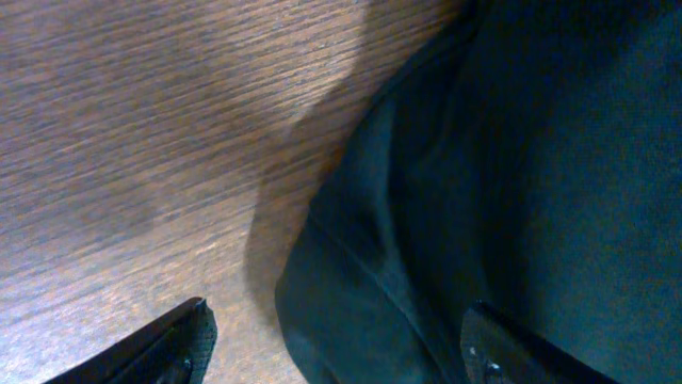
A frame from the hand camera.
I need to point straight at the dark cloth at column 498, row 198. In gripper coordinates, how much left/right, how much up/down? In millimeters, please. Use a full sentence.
The sideways and vertical offset from the gripper's axis to the dark cloth at column 498, row 198 is 48 mm right and 26 mm up.
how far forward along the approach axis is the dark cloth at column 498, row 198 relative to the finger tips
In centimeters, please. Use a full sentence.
The approach depth from the fingertips to the dark cloth at column 498, row 198 is about 2.2 cm.
